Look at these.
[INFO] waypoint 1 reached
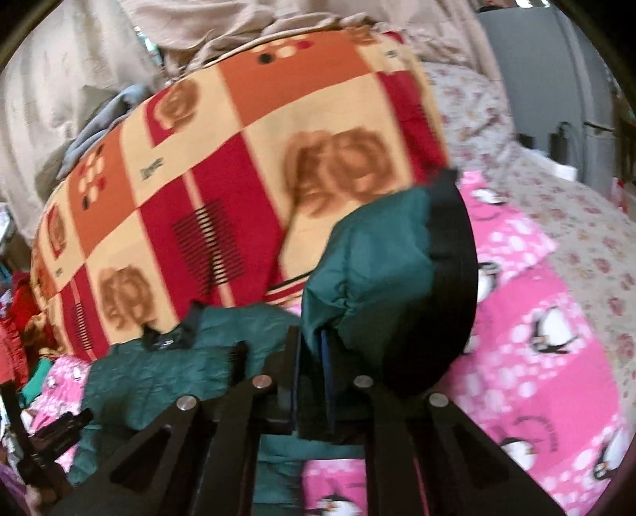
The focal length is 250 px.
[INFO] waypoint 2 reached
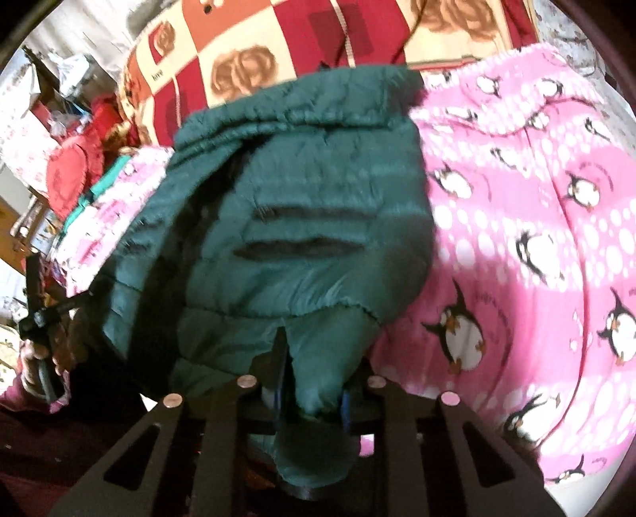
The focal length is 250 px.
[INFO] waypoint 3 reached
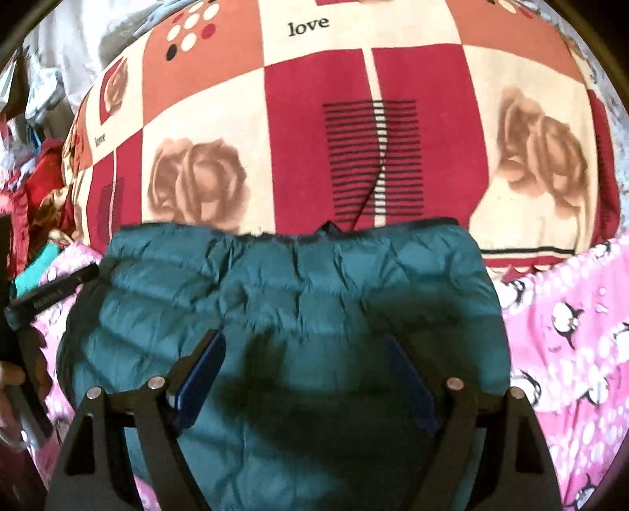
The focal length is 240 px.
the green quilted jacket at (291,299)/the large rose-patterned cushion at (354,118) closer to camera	green quilted jacket
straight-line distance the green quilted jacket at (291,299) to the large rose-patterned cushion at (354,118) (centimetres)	20.6
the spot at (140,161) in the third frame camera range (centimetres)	33.2
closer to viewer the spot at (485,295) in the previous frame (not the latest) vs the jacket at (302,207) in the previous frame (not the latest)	spot at (485,295) in the previous frame (not the latest)
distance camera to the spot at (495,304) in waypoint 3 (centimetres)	13.7
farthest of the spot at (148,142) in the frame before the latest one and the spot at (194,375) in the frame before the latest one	spot at (148,142) in the frame before the latest one
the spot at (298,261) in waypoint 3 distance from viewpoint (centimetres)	20.1
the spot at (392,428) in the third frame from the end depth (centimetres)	5.2
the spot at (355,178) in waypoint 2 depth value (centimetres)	19.6
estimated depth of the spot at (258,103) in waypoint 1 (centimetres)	33.3
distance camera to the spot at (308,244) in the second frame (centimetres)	18.1
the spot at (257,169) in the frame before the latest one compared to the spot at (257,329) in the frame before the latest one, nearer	spot at (257,329) in the frame before the latest one
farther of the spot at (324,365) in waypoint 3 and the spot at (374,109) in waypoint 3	spot at (374,109) in waypoint 3
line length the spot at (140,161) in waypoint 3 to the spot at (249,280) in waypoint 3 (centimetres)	35.2
